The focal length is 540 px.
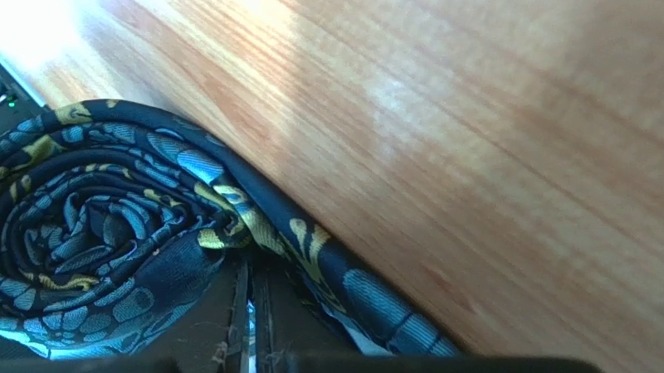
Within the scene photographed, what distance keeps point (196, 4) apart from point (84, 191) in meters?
0.082

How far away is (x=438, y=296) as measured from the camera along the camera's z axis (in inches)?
3.49

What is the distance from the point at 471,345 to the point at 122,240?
3.78 inches

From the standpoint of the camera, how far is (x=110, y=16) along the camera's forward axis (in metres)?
0.123

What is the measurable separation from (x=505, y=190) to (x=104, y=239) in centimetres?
11.9

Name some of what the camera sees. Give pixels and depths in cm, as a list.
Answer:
- coil [83, 239]: 14.3 cm

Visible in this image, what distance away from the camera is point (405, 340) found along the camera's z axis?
0.096 m

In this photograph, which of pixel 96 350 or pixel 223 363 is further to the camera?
pixel 96 350

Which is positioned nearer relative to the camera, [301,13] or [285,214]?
[301,13]

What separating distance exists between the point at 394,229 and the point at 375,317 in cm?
2.3

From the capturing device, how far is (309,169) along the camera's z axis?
9.4 cm

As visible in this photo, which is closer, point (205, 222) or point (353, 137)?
point (353, 137)

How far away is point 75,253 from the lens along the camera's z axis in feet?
0.465

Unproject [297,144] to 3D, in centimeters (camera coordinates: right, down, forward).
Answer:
(-0.6, -0.7, 9.0)

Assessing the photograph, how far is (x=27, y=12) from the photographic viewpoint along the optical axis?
0.670 feet

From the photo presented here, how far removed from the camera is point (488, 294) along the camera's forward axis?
76 mm

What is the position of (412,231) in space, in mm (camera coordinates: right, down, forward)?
(12, 7, 81)

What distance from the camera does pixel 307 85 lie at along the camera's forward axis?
0.243 ft
